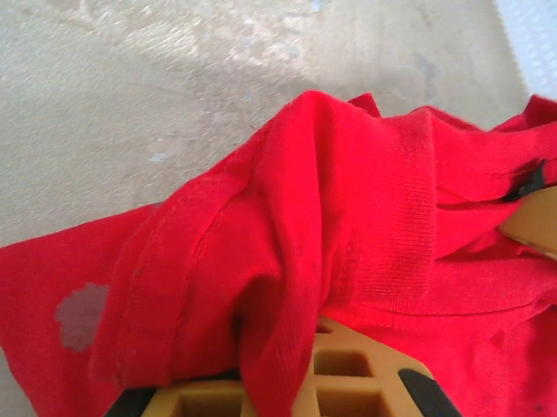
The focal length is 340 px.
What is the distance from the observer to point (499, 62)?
13.97 inches

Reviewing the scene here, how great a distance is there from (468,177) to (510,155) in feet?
0.072

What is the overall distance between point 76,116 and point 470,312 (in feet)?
0.527

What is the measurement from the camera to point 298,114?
0.235 feet

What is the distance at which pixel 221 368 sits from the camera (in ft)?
0.205

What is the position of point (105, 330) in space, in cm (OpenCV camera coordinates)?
(-2.9, 2.1, 5.7)

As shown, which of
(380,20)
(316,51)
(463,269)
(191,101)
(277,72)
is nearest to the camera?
(463,269)

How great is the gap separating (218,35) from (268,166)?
13.4 cm

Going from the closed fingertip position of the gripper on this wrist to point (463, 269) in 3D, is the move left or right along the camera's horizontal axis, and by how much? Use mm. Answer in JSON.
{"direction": "right", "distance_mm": 70}

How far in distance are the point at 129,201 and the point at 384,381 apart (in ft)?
0.346

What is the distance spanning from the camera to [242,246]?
0.061 meters

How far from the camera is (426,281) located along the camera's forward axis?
84 millimetres

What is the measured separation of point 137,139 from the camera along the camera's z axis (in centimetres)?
13.5

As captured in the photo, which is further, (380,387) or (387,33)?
(387,33)

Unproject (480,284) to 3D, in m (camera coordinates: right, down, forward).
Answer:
(0.078, 0.030, 0.127)

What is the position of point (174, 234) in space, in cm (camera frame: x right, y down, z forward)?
(-1.8, 0.5, 6.0)

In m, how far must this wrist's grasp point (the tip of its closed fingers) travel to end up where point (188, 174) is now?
0.077

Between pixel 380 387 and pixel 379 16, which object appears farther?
pixel 379 16

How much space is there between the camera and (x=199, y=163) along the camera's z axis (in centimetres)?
14.6

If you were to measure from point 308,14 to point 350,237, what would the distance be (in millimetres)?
188

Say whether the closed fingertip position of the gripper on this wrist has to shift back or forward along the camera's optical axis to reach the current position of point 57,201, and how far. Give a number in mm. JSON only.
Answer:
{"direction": "forward", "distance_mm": 21}

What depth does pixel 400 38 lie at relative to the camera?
0.864ft

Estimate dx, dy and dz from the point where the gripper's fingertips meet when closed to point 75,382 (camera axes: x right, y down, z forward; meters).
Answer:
(-0.057, 0.015, 0.000)

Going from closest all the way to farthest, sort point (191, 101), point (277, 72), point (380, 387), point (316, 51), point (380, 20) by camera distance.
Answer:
point (380, 387), point (191, 101), point (277, 72), point (316, 51), point (380, 20)

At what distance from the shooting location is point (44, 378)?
9.3cm

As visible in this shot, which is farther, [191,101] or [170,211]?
[191,101]

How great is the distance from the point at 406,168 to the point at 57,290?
0.333 ft
